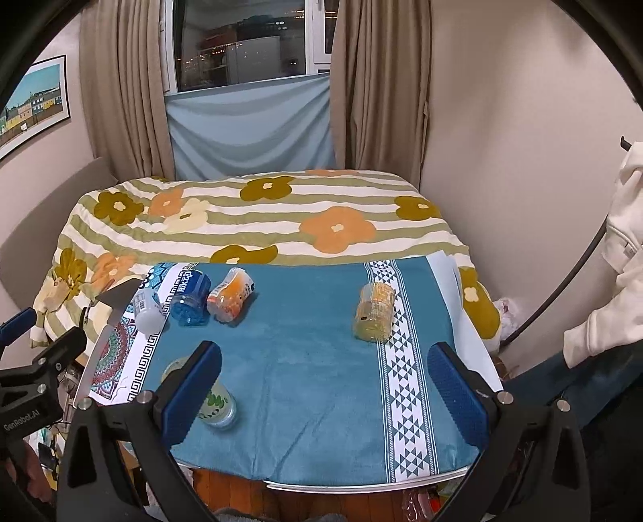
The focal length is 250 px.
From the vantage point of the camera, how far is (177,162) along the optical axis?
4.492 feet

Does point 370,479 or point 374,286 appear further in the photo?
point 374,286

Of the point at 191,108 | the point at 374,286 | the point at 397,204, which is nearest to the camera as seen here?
the point at 374,286

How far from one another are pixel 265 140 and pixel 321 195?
0.689 m

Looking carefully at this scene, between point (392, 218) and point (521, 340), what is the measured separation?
2.288 feet

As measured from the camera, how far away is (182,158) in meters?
1.359

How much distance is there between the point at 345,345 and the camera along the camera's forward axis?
0.375m

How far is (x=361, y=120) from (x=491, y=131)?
764 millimetres

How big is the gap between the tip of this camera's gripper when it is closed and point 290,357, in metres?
0.254

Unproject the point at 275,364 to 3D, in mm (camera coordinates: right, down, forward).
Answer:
(-70, 136, 352)

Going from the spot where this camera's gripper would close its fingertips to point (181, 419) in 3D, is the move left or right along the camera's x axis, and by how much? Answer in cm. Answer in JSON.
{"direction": "left", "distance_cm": 4.9}

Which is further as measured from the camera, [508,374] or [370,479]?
[508,374]

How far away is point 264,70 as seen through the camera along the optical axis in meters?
1.082

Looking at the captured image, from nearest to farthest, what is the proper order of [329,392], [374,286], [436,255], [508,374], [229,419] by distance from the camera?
[229,419] → [329,392] → [374,286] → [436,255] → [508,374]

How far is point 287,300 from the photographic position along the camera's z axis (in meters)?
0.442

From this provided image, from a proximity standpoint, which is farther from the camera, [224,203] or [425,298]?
[224,203]

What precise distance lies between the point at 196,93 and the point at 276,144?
658 mm

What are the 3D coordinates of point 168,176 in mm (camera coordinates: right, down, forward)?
(-1055, -676, 1370)

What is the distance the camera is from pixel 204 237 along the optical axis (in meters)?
0.894

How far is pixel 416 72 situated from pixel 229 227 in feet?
4.253

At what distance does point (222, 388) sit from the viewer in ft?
0.879

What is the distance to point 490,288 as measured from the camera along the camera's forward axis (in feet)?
2.733

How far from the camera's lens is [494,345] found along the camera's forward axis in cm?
54.7

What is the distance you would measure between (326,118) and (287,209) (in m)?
0.777

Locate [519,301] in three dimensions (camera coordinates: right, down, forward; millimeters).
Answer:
(691, 96, 661)

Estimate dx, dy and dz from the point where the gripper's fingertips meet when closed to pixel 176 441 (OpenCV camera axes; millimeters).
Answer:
(-49, 19, -72)

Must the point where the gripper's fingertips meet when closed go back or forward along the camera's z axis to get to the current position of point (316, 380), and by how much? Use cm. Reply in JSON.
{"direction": "forward", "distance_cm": 20.6}
